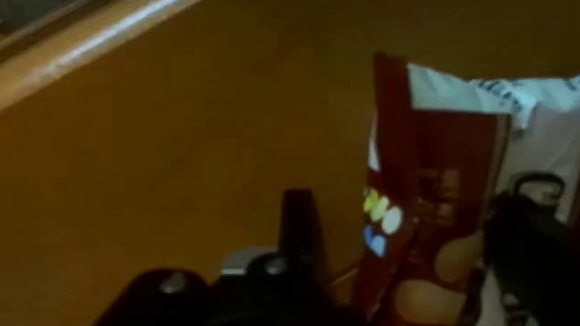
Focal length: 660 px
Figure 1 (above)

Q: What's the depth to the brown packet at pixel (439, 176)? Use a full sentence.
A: Looking through the camera, the brown packet at pixel (439, 176) is about 14.0 cm away.
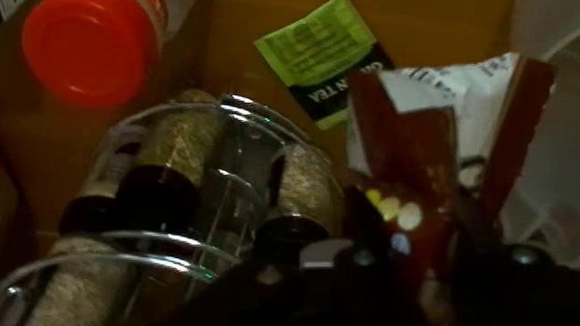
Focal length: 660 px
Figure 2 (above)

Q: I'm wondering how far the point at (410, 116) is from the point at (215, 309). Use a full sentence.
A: Going straight from the point at (215, 309) to the point at (410, 116) covers 6.4 cm.
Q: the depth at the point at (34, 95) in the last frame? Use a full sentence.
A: The depth of the point at (34, 95) in the last frame is 45.5 cm.
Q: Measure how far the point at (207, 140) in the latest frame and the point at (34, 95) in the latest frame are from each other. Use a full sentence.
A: The Euclidean distance from the point at (207, 140) in the latest frame to the point at (34, 95) in the latest frame measures 14.9 cm.
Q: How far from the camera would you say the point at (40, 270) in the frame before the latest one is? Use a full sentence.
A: The estimated depth of the point at (40, 270) in the frame before the latest one from the camera is 16.2 cm.
